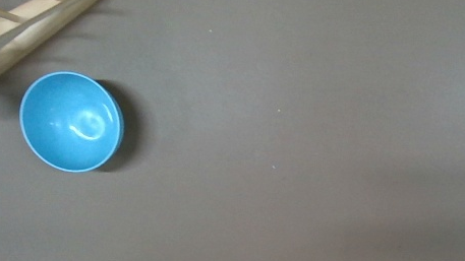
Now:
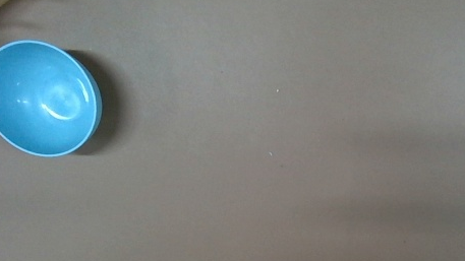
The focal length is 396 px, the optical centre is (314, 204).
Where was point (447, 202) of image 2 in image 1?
[437, 208]
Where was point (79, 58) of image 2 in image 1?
[106, 86]
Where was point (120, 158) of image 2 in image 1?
[138, 174]
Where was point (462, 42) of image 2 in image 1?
[443, 63]
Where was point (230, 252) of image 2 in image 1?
[237, 259]
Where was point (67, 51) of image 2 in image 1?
[96, 80]
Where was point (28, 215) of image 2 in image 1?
[55, 227]
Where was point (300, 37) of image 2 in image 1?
[298, 63]
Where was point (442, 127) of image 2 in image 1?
[428, 139]
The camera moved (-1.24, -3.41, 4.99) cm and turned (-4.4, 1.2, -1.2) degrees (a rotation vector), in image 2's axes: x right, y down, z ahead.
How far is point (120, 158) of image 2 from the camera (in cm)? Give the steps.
In image 1: (138, 174)
Lens distortion: small
Without the rotation = (138, 174) rotated by (4.4, -1.2, 1.2) degrees = (127, 139)
Shift in y = 139 - 158 = -19 px
Pixels from centre = 139 - 204 = -65 px
Depth = (focal length * move down - pixels from centre * move ahead) / shift = (396 * (-3.41) - (-65) * 4.99) / (-19) = (-1350.36 - (-324.35)) / (-19) = -1026.01 / (-19) = 54.0 cm
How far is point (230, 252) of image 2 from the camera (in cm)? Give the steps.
In image 1: (237, 259)
Lens distortion: small
Without the rotation = (237, 259) rotated by (4.4, -1.2, 1.2) degrees = (228, 227)
Shift in y = 227 - 252 = -25 px
Pixels from centre = 227 - 204 = 23 px
Depth = (focal length * move down - pixels from centre * move ahead) / shift = (396 * (-3.41) - 23 * 4.99) / (-25) = (-1350.36 - 114.77) / (-25) = -1465.13 / (-25) = 58.6 cm
